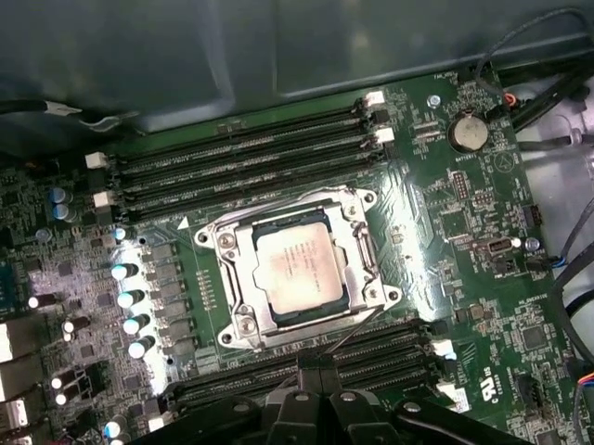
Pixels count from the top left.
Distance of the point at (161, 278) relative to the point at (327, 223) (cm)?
About 9.2 cm, straight-line.
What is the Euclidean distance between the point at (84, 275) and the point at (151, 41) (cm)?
Roughly 12.8 cm.
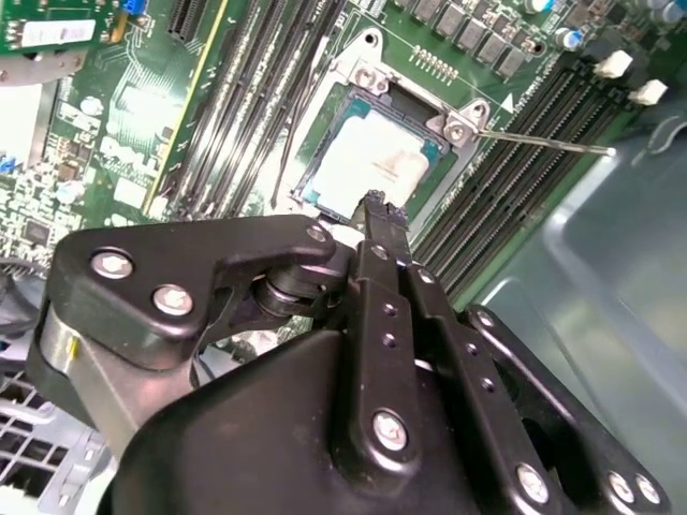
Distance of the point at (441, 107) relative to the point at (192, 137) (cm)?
About 10.9 cm, straight-line.
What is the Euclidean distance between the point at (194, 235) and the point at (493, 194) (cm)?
Roughly 15.7 cm.
